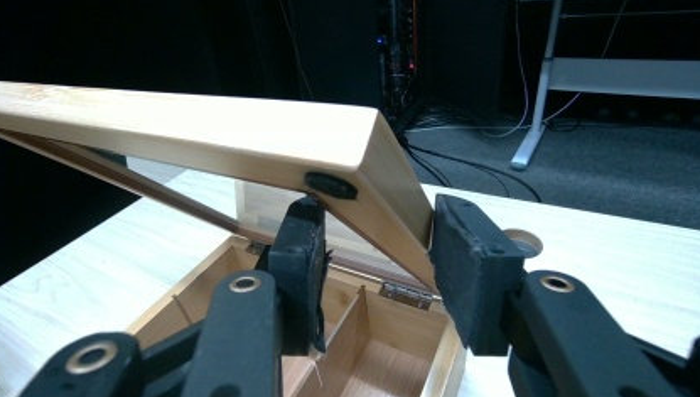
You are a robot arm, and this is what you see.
the spot at pixel (422, 65) observed depth: 221 cm
extra camera distance the spot at pixel (466, 41) compared to the spot at pixel (646, 174): 39 cm
Euclidean distance the spot at pixel (446, 337) to the spot at pixel (466, 41): 208 cm
sensor-to-spot at pixel (397, 102) distance: 211 cm
